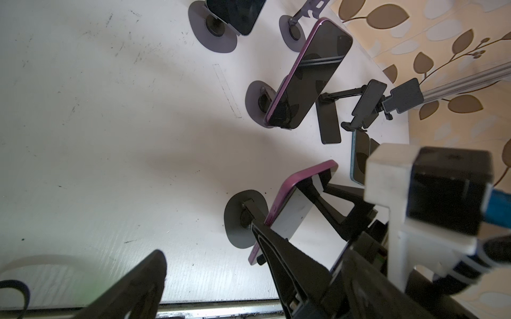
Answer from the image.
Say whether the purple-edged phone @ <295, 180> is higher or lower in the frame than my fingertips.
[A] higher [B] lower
[A] higher
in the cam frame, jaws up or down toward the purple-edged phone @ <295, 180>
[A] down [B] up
[B] up
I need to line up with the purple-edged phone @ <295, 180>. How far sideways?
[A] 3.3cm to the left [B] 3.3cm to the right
[B] 3.3cm to the right
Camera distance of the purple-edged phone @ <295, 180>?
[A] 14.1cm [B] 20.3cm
[A] 14.1cm
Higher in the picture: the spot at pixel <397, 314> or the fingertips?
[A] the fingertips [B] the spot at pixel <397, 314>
[A] the fingertips
